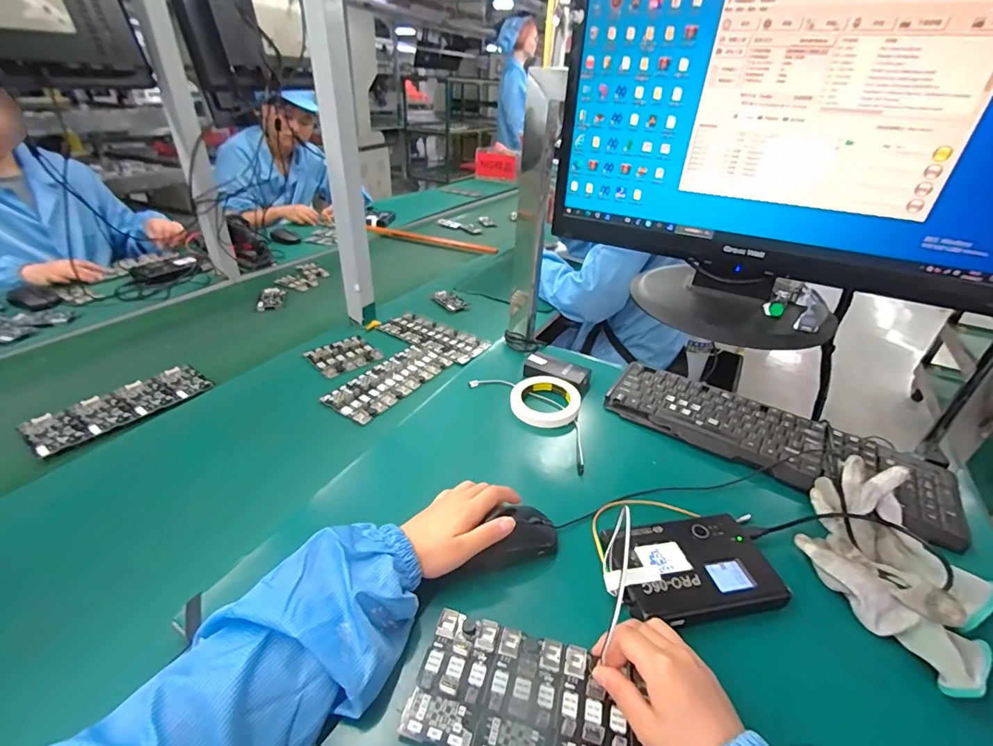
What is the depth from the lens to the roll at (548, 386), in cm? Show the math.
Edge pixels: (509, 402), (581, 402)
Actual size across the line of sight ≈ 11.1 cm
Apparent size = 581 − 509 = 72 px
Focal length ≈ 450 px
Distance from the camera = focal length × actual size / apparent size = 450 × 11.1 / 72 = 69.4 cm
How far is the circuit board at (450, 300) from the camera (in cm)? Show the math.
Edge pixels: (436, 291), (463, 310)
Actual size across the line of sight ≈ 7.8 cm
Apparent size = √((463 − 436)² + (310 − 291)²) = 33 px
Distance from the camera = focal length × actual size / apparent size = 450 × 7.8 / 33 = 106.4 cm
